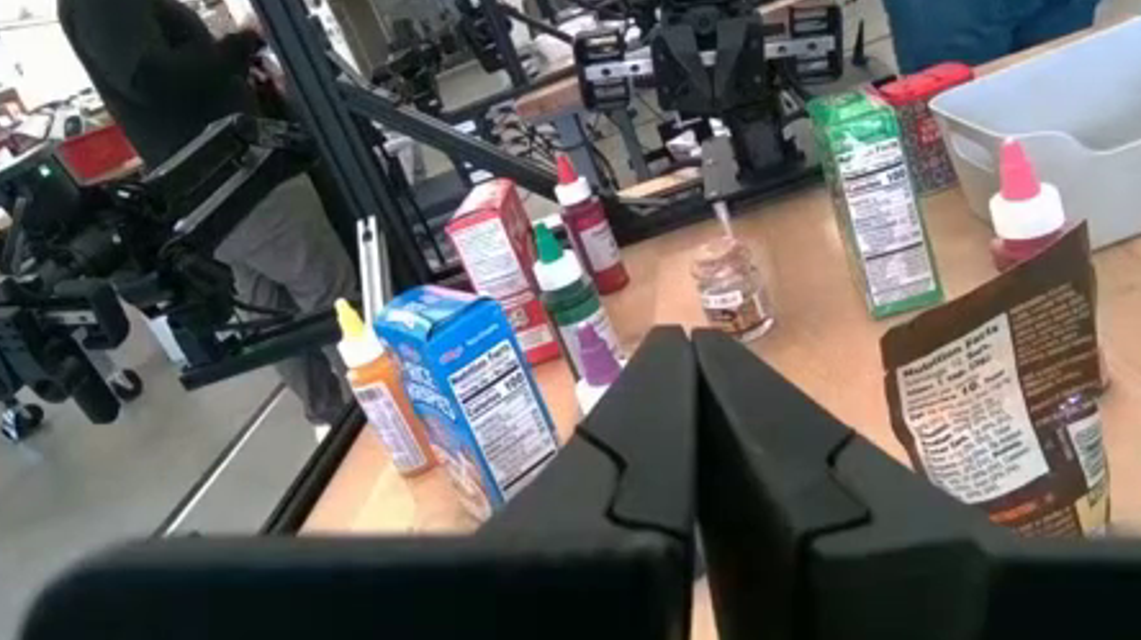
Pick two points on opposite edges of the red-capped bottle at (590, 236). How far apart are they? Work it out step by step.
Physical span ≈ 12.0 cm
Edge pixels: (558, 155), (613, 291)
Span in the image = √((613 − 558)² + (291 − 155)²) = 147 px
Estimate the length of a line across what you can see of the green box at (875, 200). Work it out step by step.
Physical span ≈ 4.3 cm
Edge pixels: (836, 211), (913, 191)
Span in the image = √((913 − 836)² + (211 − 191)²) = 80 px
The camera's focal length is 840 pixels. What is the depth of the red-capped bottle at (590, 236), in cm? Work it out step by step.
Distance = focal length × physical span / span in the image = 840 × 12.0 / 147 = 68.6 cm
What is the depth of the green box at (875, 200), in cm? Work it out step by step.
Distance = focal length × physical span / span in the image = 840 × 4.3 / 80 = 45.1 cm
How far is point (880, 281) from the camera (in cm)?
48.3
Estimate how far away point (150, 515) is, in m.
2.740
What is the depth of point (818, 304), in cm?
54.0
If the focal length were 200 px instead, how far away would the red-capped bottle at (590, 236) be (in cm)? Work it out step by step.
Distance = focal length × physical span / span in the image = 200 × 12.0 / 147 = 16.3 cm
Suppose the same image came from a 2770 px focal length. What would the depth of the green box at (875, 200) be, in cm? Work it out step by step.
Distance = focal length × physical span / span in the image = 2770 × 4.3 / 80 = 148.9 cm
